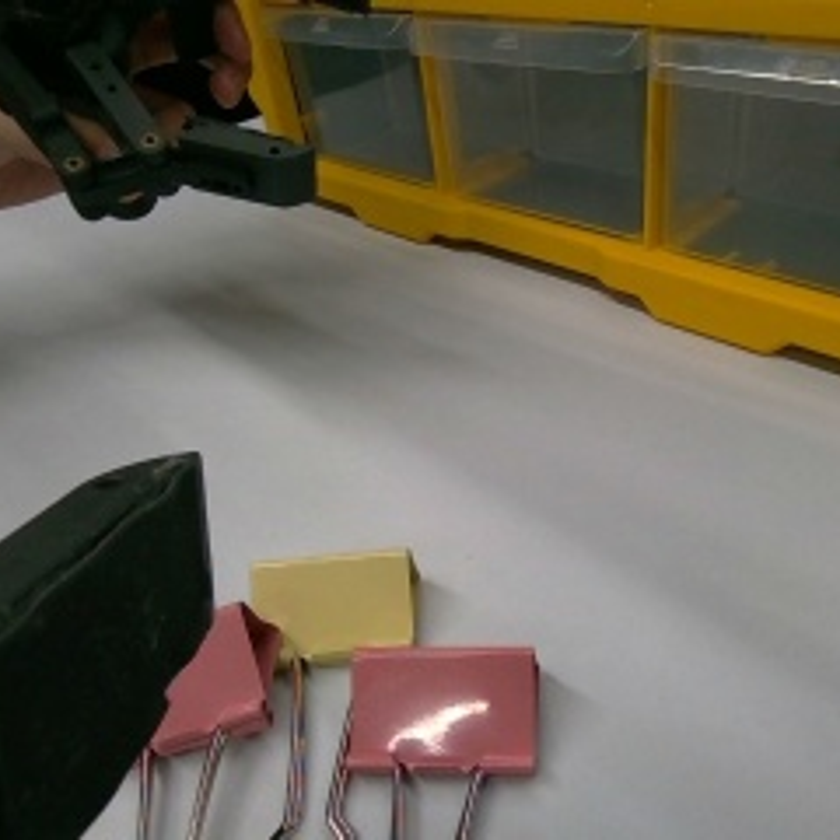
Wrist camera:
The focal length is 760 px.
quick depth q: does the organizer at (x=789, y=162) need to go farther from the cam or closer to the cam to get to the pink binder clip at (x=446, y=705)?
closer
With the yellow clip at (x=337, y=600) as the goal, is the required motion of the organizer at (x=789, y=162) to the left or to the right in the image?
left
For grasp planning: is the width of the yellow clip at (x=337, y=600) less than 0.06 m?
yes
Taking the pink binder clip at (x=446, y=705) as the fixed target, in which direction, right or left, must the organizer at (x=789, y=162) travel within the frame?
left
